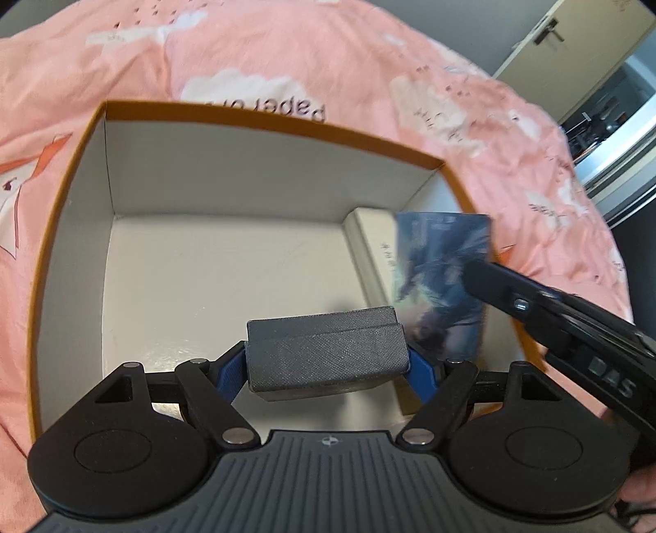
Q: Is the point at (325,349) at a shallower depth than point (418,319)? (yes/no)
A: yes
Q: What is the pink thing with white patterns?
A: Patterned fabric, like bedding
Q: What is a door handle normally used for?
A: It is used to open and close a door.
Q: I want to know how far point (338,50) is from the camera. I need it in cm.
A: 33.1 cm
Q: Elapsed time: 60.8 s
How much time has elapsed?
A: The elapsed time is 60.8 s.
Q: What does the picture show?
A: A black gripper holds a small dark grey box-shaped object over an open white box with orange-brown edges, on pink patterned fabric.
